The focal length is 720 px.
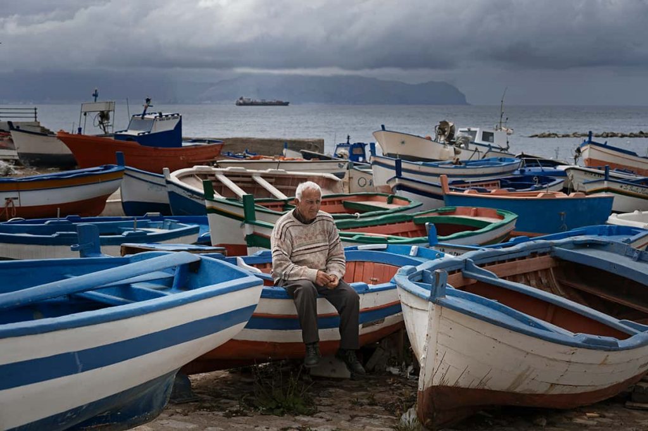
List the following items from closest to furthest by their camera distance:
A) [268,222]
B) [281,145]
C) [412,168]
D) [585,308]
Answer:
[585,308] < [268,222] < [412,168] < [281,145]

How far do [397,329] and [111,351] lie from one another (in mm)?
3759

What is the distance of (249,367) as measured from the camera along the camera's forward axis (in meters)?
7.10

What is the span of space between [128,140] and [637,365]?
17953 millimetres

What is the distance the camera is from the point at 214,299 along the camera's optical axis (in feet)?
14.9

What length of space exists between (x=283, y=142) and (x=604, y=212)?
17138mm

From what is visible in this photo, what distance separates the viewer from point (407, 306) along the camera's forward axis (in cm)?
552

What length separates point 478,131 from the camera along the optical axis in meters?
30.2

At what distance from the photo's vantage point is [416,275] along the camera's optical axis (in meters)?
5.89

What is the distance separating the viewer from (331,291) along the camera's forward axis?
6320 mm

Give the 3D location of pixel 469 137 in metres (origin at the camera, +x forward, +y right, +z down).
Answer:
(26.73, 5.40, -2.89)

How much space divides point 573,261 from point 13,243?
22.0 ft

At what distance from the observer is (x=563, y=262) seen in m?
7.70

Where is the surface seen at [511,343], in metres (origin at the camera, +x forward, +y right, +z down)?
(5.06, 1.32, 0.90)

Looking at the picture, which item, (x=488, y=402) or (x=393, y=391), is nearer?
(x=488, y=402)

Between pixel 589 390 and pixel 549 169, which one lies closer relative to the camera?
pixel 589 390

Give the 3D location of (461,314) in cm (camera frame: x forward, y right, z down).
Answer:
(498, 95, 69)

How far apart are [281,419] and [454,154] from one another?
19.7 meters

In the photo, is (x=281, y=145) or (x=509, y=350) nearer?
(x=509, y=350)

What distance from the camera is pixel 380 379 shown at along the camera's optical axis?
6.91 metres

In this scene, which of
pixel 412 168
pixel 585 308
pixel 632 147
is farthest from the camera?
pixel 632 147

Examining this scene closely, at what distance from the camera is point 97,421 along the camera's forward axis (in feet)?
14.6

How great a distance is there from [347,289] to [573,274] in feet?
9.33
